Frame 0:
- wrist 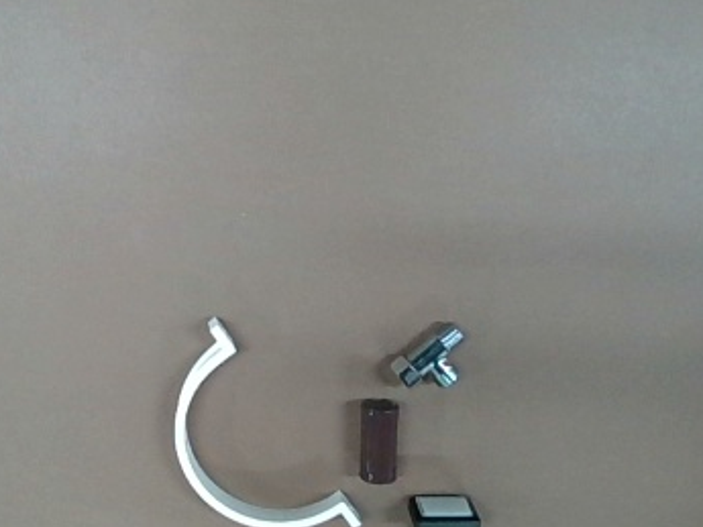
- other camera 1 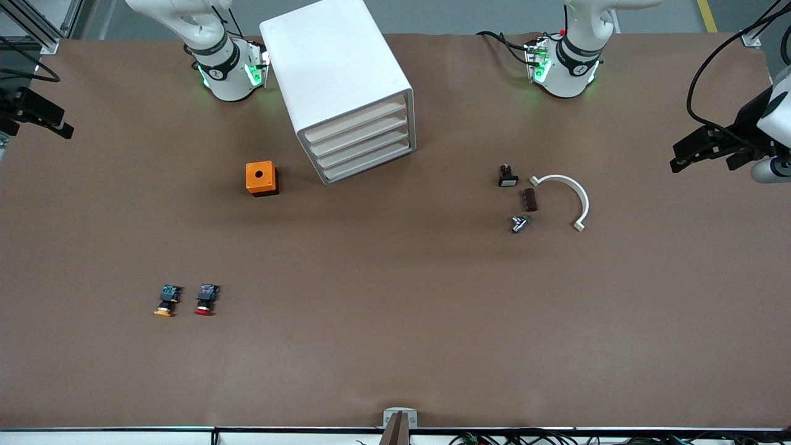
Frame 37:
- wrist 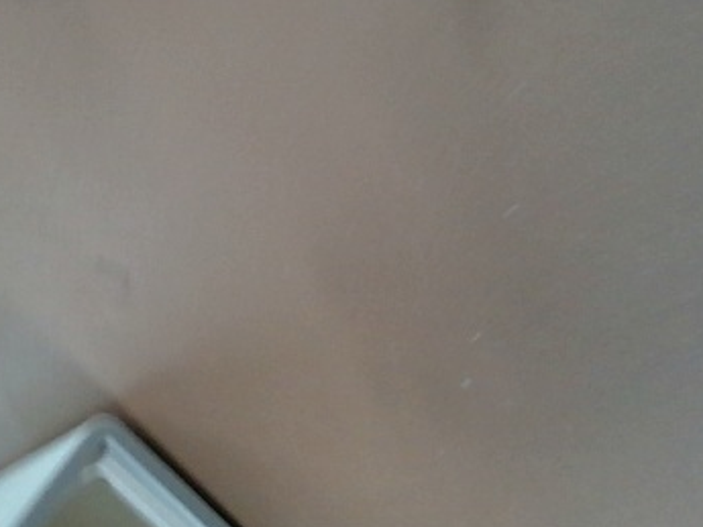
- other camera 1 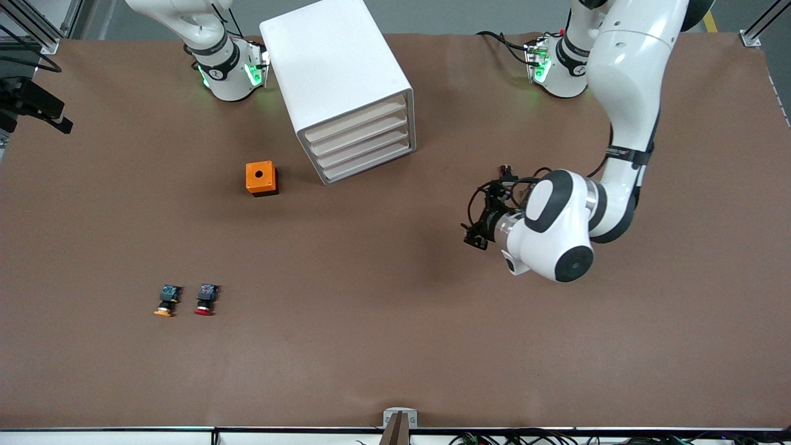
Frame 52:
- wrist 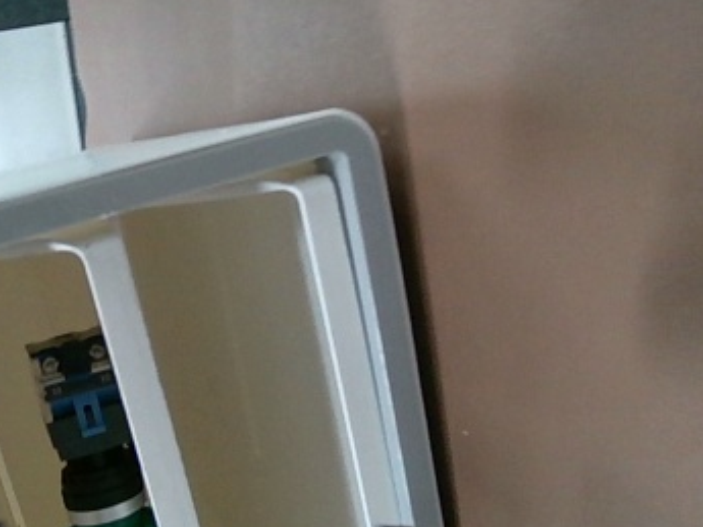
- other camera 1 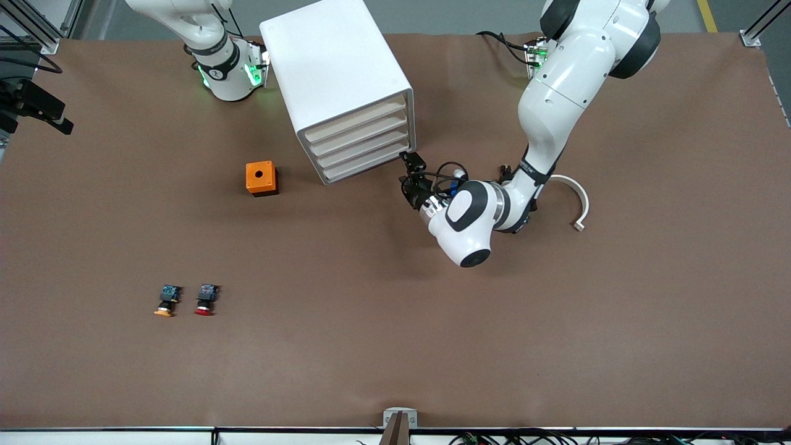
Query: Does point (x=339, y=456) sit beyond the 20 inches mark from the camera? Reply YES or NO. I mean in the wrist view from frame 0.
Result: YES
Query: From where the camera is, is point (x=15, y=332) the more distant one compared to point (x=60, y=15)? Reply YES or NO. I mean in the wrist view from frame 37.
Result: YES
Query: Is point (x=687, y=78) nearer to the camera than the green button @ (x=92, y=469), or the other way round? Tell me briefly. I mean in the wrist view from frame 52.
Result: It looks like point (x=687, y=78) is nearer.
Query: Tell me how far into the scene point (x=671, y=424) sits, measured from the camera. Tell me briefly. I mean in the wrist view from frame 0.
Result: Its depth is about 26.4 inches.
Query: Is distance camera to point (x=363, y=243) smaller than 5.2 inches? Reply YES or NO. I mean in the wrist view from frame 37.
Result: NO
